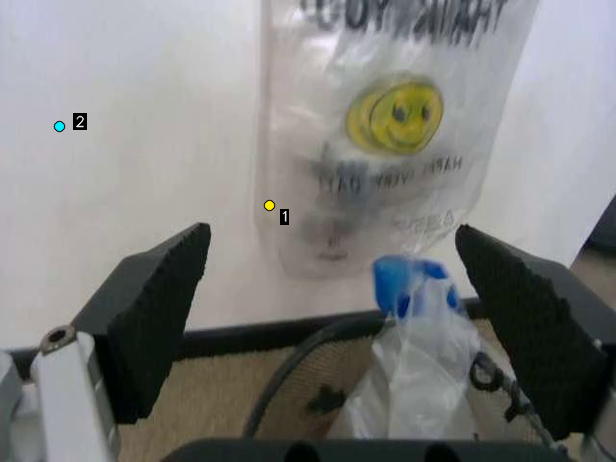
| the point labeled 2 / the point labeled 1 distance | 240 mm |
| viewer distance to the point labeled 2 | 338 mm |
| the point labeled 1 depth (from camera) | 404 mm |
